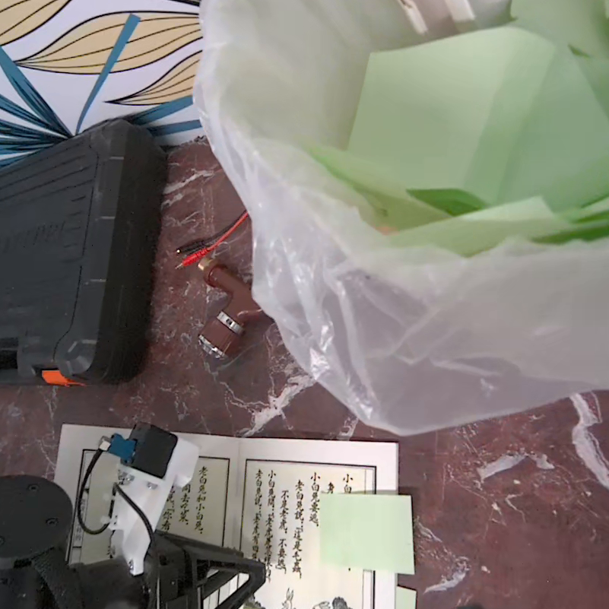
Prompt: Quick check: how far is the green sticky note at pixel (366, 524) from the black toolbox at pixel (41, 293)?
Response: 17 inches

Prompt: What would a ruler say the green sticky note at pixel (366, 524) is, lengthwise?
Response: 3 inches

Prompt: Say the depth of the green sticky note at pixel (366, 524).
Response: 16 inches

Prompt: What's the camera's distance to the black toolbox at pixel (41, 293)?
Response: 23 inches

